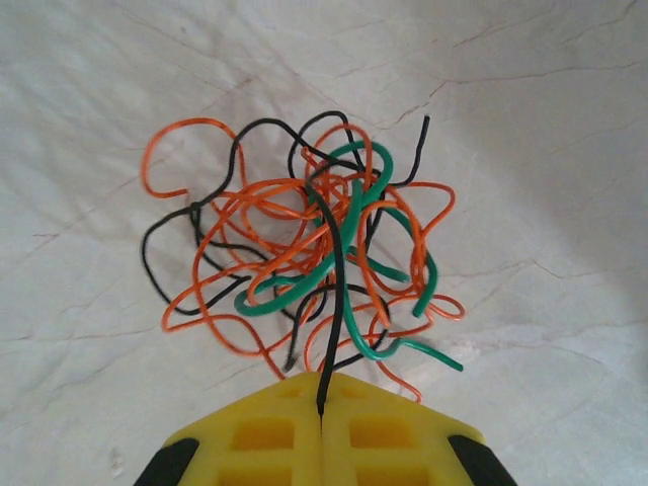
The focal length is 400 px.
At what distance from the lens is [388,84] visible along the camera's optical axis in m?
0.164

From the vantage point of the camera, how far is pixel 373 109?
16.4 cm

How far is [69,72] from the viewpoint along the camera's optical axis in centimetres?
15.0

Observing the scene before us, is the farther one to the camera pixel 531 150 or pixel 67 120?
pixel 531 150

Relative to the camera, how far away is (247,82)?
0.518ft

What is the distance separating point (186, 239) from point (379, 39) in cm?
11.3

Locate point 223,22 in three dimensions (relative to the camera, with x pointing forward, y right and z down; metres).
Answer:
(0.157, -0.038, -0.088)

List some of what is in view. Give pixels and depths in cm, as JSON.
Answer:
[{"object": "table", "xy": [566, 122], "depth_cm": 17.4}]

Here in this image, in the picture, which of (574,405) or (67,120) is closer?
(67,120)

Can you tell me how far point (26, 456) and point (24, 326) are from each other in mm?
49

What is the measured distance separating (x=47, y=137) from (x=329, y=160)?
10.8 centimetres

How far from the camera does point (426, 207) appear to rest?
16.7 centimetres

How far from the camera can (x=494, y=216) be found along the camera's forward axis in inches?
6.70

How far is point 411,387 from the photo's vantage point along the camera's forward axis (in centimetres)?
16.5

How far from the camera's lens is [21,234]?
5.86 inches

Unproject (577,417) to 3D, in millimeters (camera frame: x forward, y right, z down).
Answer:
(175, 116, 77)

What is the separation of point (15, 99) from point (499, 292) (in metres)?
0.207

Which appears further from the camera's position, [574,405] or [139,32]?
[574,405]
